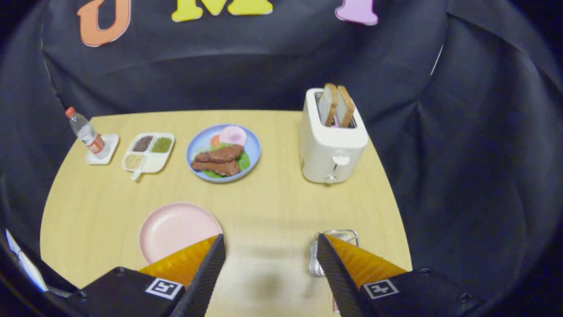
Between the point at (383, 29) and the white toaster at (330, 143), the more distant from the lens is the point at (383, 29).
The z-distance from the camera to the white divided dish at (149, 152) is fifty-one centimetres.
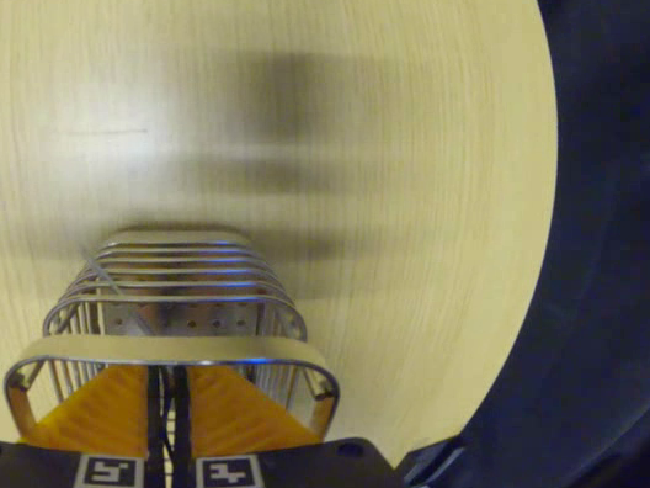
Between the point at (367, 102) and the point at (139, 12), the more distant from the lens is the point at (367, 102).
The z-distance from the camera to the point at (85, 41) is thirteen centimetres.
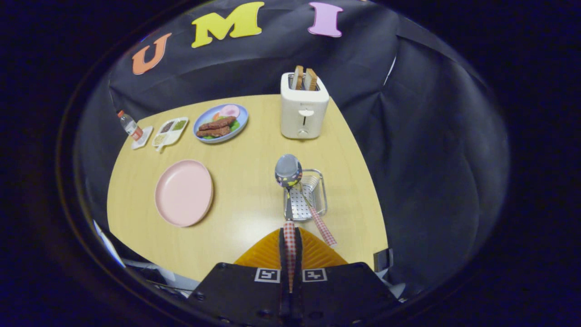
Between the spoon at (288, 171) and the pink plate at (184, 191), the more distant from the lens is the pink plate.
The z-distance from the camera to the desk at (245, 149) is forty-two centimetres.
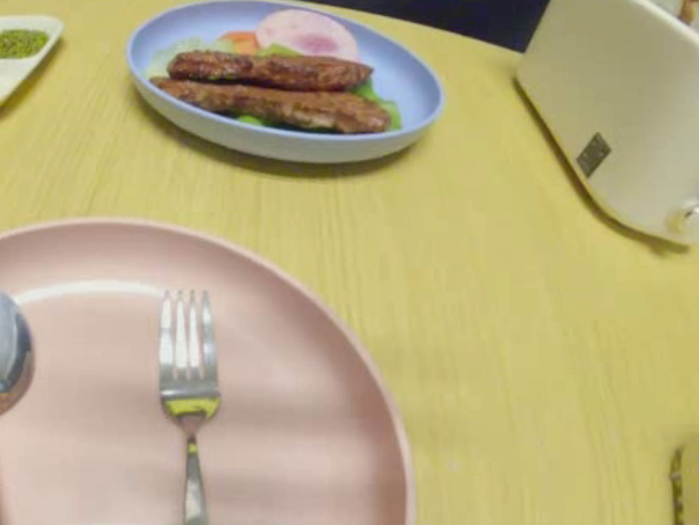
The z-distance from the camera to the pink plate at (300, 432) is seventeen centimetres.
